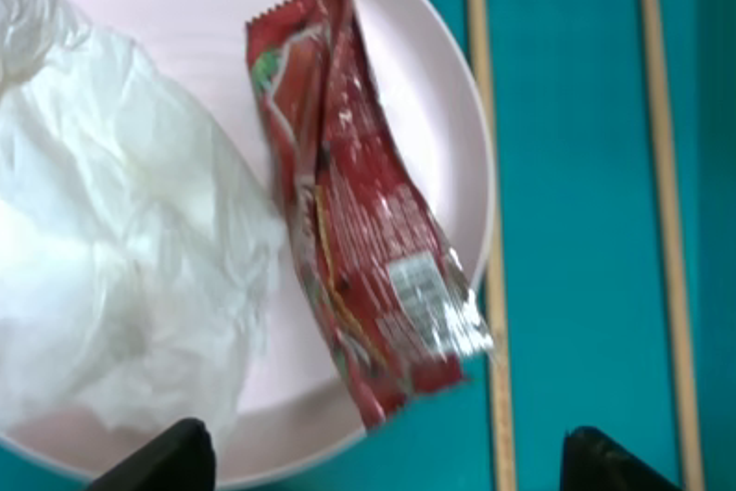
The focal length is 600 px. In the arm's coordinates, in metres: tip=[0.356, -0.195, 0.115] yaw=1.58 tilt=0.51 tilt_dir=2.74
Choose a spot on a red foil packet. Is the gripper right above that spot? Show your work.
Red foil packet: at (382, 280)
Spot straight below the gripper: (336, 375)
Offset right in the image ≈ 0.019 m
Offset up in the image ≈ 0.022 m
Image right, in the arm's axes = (cos(yaw), sin(yaw)) = (cos(1.58), sin(1.58)) = (-0.009, 1.000)
Image up, in the arm's axes = (-sin(yaw), cos(yaw)) = (-1.000, -0.009)
Move = offset right × image right + offset up × image up = 0.019 × (-0.009, 1.000) + 0.022 × (-1.000, -0.009) = (-0.022, 0.019) m
Target = tip + move = (0.356, -0.195) + (-0.022, 0.019) = (0.334, -0.176) m
Length of the move = √((-0.022)² + 0.019²) = 0.029 m
Lined up (within 0.02 m)? 0.029 ≥ 0.02, so no
